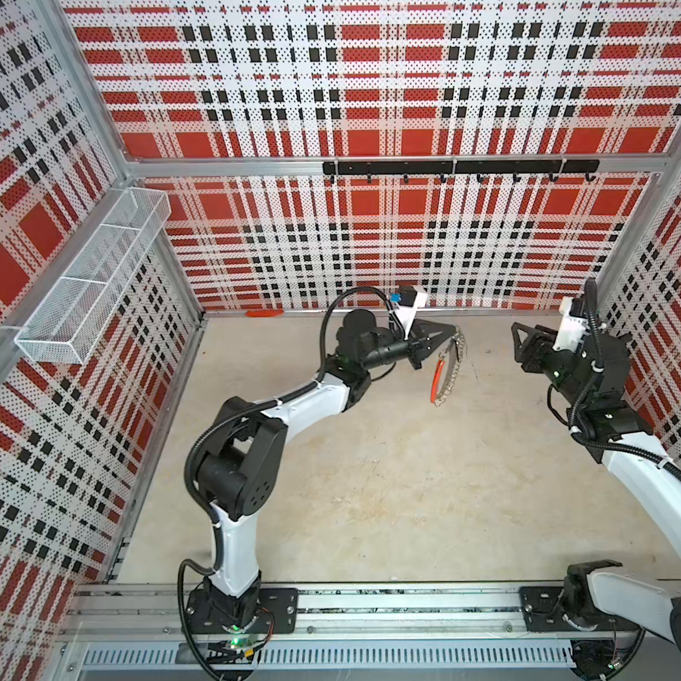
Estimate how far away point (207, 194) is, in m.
0.991
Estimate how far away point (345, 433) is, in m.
0.985
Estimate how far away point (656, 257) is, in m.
0.997
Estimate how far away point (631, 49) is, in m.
0.773
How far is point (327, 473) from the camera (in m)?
0.925
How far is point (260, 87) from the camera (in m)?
0.819
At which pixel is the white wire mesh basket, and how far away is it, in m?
(68, 323), 0.703 m
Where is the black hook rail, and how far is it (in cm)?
(479, 167), 90.4 cm
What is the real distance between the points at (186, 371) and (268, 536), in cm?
52.1
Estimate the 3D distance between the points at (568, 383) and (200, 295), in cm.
104.4
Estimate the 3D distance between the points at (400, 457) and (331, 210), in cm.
62.6
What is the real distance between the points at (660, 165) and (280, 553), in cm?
115.9
